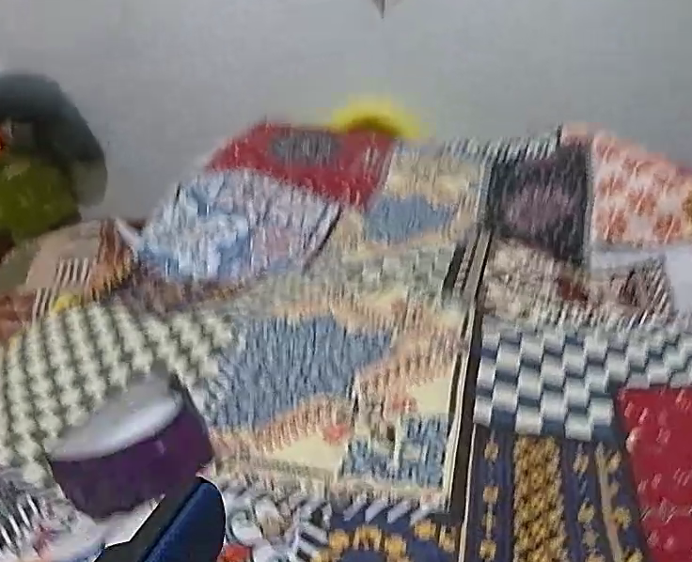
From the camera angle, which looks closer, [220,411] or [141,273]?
[220,411]

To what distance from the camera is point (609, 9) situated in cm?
123.6

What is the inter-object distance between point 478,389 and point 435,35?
50.17 inches

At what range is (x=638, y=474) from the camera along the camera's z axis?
270mm

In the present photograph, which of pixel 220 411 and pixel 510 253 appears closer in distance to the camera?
pixel 220 411

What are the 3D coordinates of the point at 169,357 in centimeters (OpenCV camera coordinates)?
(-13.3, 5.5, 42.0)

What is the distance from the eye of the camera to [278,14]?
145.1cm

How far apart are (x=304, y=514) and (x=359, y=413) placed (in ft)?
0.24

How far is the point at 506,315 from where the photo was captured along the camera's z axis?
460 millimetres

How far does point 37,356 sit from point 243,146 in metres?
0.49

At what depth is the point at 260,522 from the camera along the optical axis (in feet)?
0.83

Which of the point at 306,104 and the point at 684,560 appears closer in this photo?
the point at 684,560

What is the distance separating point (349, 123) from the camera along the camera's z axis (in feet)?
5.12

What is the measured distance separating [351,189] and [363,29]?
834 millimetres

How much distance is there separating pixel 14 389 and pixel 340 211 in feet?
1.51

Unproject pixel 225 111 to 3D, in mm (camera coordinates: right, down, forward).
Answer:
(-362, -487, 1618)

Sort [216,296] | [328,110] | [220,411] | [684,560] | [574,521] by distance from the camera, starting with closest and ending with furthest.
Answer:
[684,560] → [574,521] → [220,411] → [216,296] → [328,110]

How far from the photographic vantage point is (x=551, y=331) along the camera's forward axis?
0.38 metres

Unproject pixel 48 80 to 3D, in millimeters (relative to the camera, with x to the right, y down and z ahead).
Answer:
(-941, -616, 1555)

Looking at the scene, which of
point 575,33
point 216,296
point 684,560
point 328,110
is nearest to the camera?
point 684,560

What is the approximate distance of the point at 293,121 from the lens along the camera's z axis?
5.215 feet

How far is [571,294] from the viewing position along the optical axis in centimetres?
48.3

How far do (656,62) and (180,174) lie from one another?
1.40 meters
